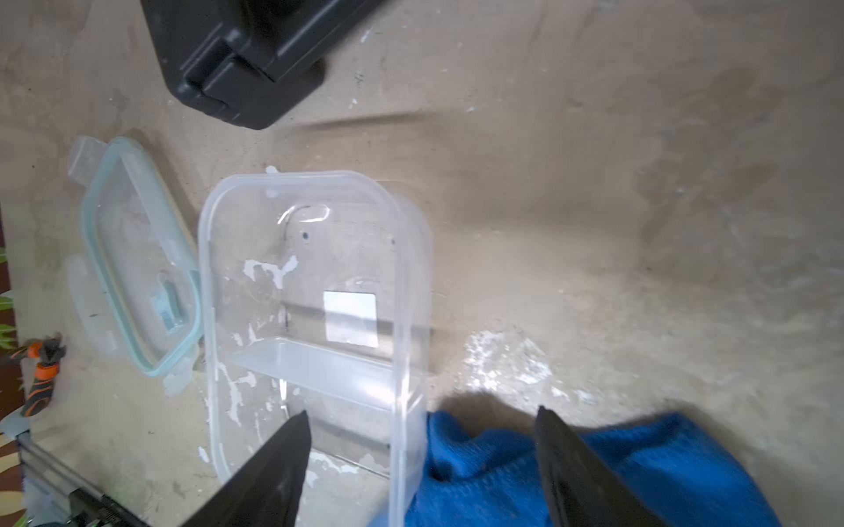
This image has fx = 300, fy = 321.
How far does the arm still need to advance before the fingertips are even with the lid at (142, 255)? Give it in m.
Around 0.214 metres.
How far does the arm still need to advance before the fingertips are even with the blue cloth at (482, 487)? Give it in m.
Around 0.029 metres.
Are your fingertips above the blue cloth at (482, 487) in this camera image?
Yes.
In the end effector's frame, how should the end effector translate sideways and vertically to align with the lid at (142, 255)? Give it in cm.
29.3 centimetres left and 4.4 centimetres down.
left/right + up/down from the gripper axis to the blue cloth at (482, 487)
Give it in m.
0.032 metres right and 0.083 metres down.
